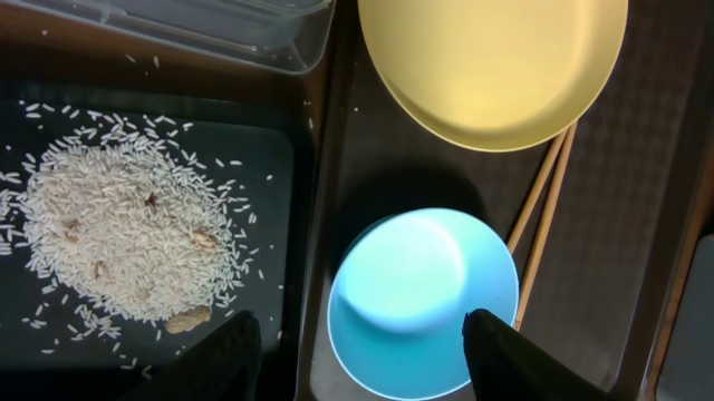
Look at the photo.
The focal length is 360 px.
- how far ahead along the gripper direction is the light blue bowl at [424, 295]
Give it in mm. Roughly is fine.
- 135 mm
- Is the light blue bowl at [424, 295] left or right of the gripper, and by how much in mm? Roughly is fine.
- 47 mm to the right
